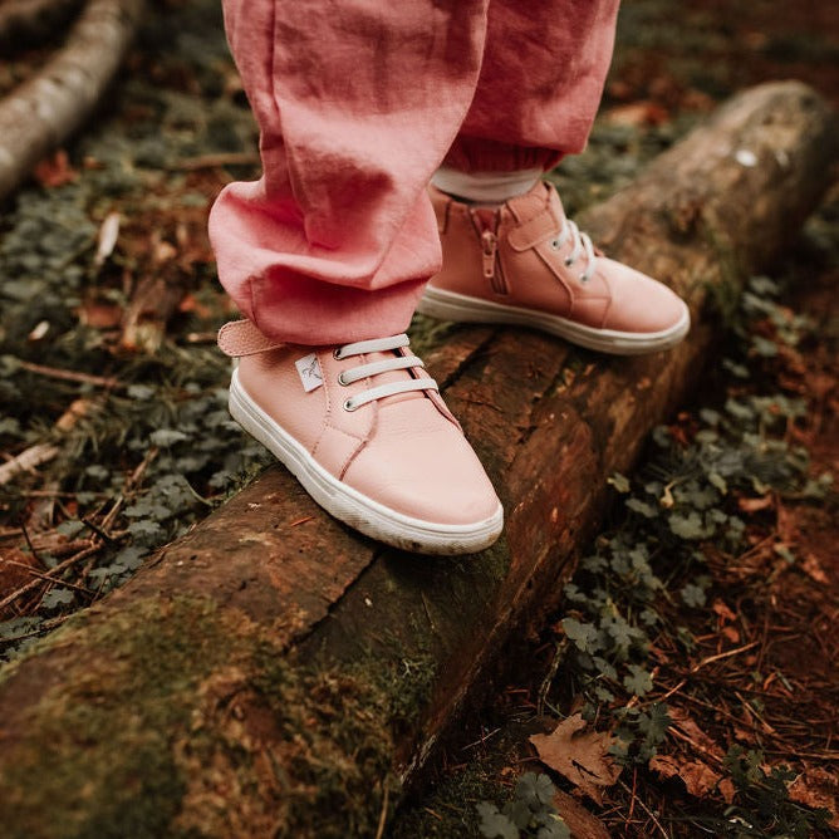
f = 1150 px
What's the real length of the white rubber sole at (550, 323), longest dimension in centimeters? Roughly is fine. around 16 cm
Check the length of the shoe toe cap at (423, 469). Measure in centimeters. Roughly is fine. It measures roughly 7 cm.
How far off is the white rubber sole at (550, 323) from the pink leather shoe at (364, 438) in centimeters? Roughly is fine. Looks like 19 cm.
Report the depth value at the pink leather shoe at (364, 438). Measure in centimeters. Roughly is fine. Somewhere near 56 cm.
